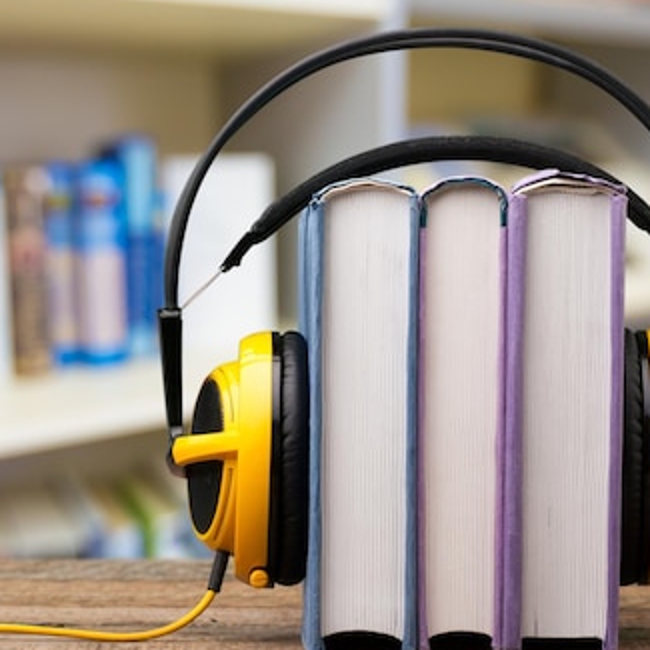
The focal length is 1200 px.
Q: the yellow headphone ear cup at [635, 465] further than 650 millimetres from cam
(A) Yes
(B) No
A: B
Q: Estimate the true distance between the black ear cushion at [291, 461] and the headphones at [275, 365].
(A) 69 millimetres
(B) 35 millimetres
(C) 137 millimetres
A: B
Q: Give me the depth of the book at [563, 413].
(A) 423 millimetres
(B) 1775 millimetres
(C) 866 millimetres
A: A
Q: Find the depth of the headphone headband at [463, 45].
(A) 233 millimetres
(B) 125 millimetres
(C) 67 millimetres
(D) 435 millimetres
A: D
Q: What is the direct line distance between the book at [563, 413] and the headphone headband at [463, 45]?
(A) 237 millimetres
(B) 137 millimetres
A: B
